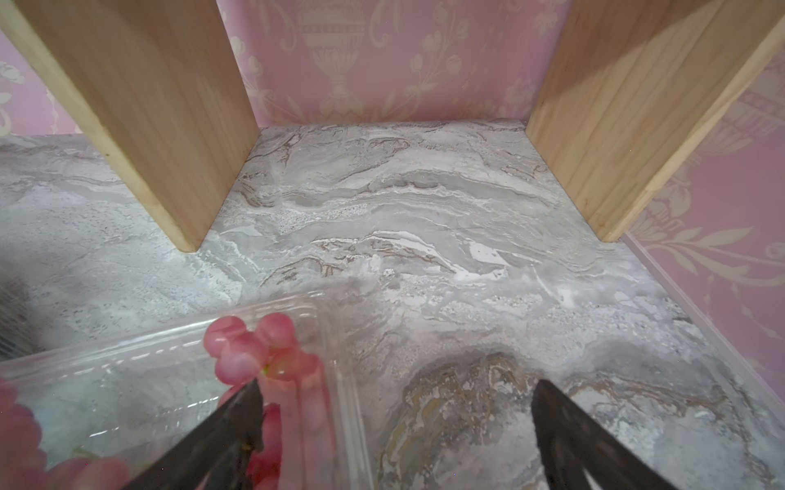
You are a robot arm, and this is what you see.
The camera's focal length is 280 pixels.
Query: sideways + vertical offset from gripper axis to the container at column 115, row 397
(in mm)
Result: left by 171 millimetres, down by 68 millimetres
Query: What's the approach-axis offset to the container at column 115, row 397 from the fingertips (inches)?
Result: approximately 1.9 inches
